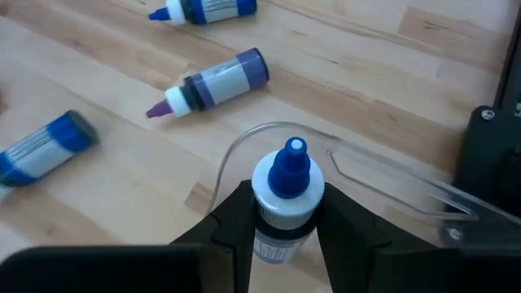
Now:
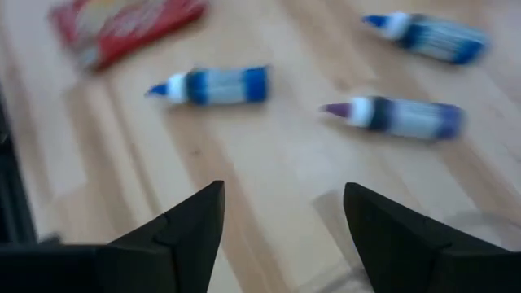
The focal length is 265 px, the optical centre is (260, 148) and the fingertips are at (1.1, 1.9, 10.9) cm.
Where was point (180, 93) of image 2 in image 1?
out of view
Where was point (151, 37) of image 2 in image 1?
out of view
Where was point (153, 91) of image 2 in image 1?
out of view
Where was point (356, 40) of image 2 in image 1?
[158, 39]
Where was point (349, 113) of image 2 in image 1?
[171, 107]
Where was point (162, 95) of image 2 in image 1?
out of view
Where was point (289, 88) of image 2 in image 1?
[115, 115]
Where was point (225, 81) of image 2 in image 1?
[30, 148]
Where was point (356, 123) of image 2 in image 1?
[182, 112]
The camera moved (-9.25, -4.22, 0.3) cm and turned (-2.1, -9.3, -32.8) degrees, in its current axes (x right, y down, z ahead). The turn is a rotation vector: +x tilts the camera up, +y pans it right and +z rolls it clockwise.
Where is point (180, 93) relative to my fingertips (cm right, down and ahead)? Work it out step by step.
Match in image 1: out of view, so can't triangulate
Depth by eye ~ 25.1 cm
Right of the camera ~ -7.7 cm
Down from the camera ~ -5.3 cm
Offset = (right, down, depth) - fingertips = (-7.7, -5.3, 25.1) - (1.1, 1.9, 10.9) = (-8.8, -7.2, 14.2) cm
Would the fingertips close on that exact spot? no
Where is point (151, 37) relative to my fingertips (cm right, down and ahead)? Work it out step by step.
Match in image 1: out of view, so can't triangulate
Depth by eye ~ 29.0 cm
Right of the camera ~ -12.1 cm
Down from the camera ~ -12.3 cm
Offset = (right, down, depth) - fingertips = (-12.1, -12.3, 29.0) - (1.1, 1.9, 10.9) = (-13.2, -14.2, 18.1) cm
Would the fingertips close on that exact spot? no
